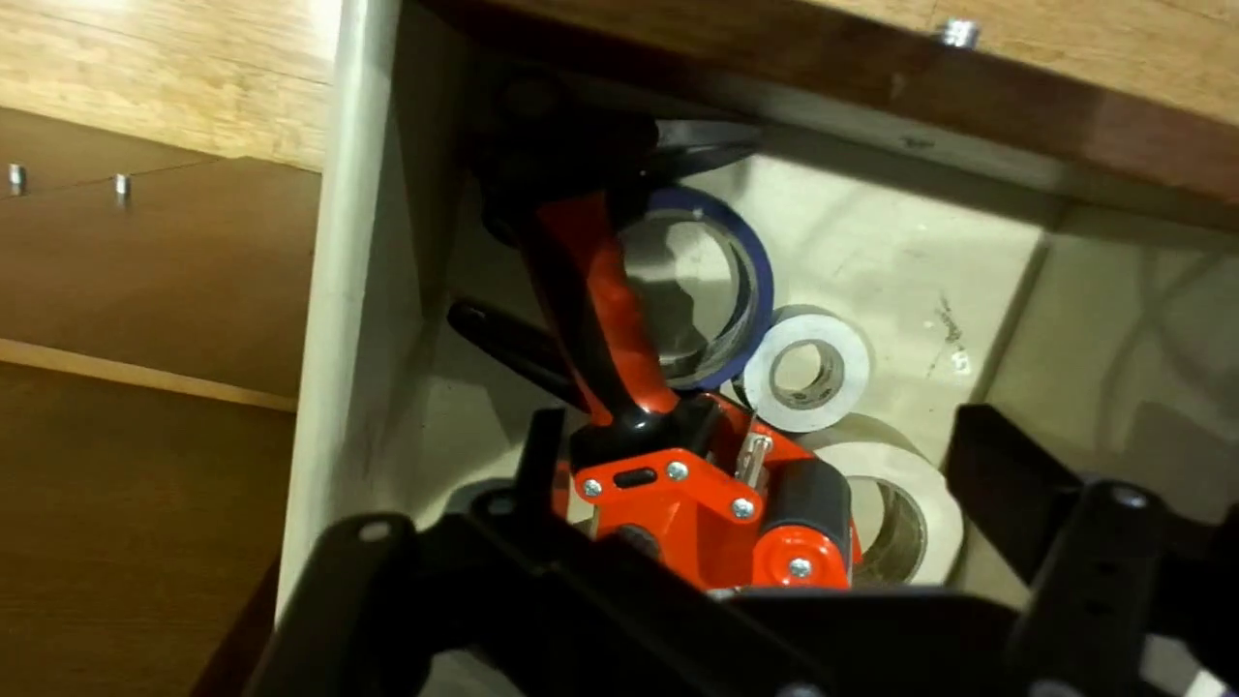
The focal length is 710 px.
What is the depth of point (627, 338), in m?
0.278
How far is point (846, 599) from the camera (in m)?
0.095
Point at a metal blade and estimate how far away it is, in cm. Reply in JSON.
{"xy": [708, 136], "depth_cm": 30.7}
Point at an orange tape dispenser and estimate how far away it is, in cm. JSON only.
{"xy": [668, 509], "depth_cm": 27.5}
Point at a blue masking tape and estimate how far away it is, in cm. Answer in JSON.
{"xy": [759, 281], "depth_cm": 31.2}
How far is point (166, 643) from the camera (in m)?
0.232
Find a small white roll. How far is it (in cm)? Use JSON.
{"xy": [847, 378], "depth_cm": 33.5}
